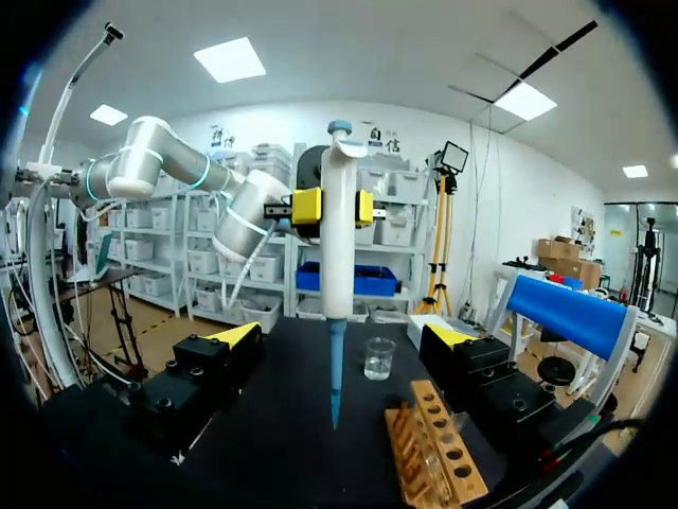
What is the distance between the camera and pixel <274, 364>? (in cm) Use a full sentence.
Pixel <274, 364> lies at roughly 46 centimeters from the camera.

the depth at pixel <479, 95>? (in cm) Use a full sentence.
From where the picture was taken, pixel <479, 95> is about 165 centimeters away.

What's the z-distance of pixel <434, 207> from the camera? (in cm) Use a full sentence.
In camera coordinates, pixel <434, 207> has a depth of 175 centimeters.

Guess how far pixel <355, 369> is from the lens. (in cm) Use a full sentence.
Pixel <355, 369> lies at roughly 48 centimeters from the camera.

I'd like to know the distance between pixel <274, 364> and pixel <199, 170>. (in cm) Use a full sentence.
A straight line from pixel <274, 364> to pixel <199, 170> would be 55 centimeters long.

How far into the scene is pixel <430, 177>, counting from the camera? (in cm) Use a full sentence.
In this image, the depth of pixel <430, 177> is roughly 178 centimeters.

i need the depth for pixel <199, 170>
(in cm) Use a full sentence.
Measured from the camera, pixel <199, 170> is 50 centimeters away.

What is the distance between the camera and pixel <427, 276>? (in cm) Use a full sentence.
The distance from the camera to pixel <427, 276> is 189 centimeters.

